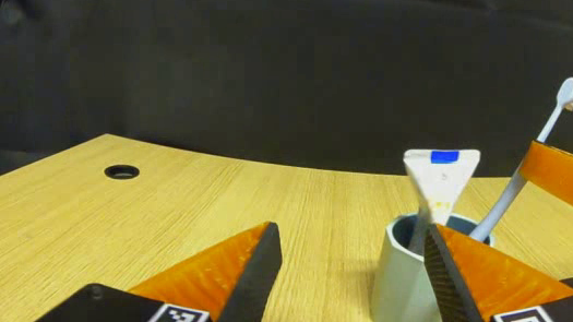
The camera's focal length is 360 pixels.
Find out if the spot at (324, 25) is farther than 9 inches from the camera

Yes

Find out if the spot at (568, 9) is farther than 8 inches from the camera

Yes

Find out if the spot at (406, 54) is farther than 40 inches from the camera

No

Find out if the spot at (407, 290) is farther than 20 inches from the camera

No

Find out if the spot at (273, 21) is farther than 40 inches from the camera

No

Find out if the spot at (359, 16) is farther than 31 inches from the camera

No

